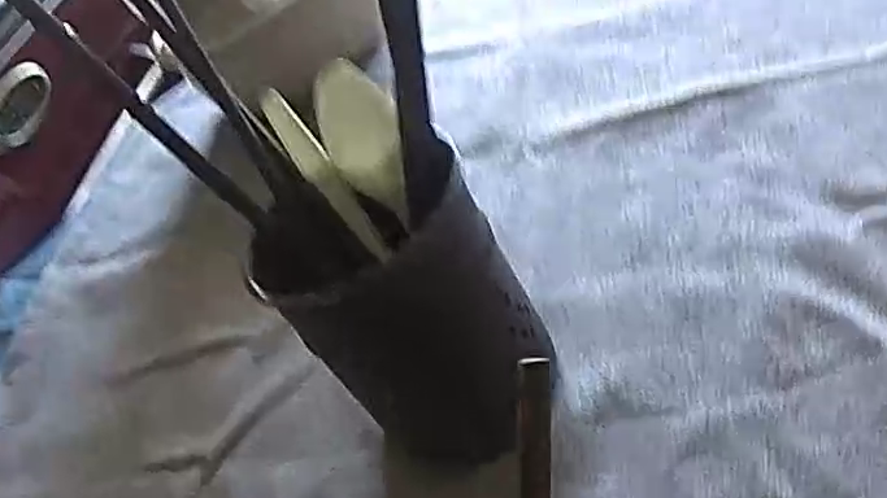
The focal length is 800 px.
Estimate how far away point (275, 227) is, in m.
0.271
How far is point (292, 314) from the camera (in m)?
0.238
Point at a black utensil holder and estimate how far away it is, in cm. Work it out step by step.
Pixel: (426, 336)
Edges: (330, 369), (515, 273)
Size in pixels = √((515 − 330)² + (369 − 273)²) = 208 px
Physical size ≈ 7.1 cm
Distance from the camera = focal length × physical size ÷ size in pixels = 800 × 7.1 ÷ 208 = 27.3 cm
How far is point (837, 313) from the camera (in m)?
0.282
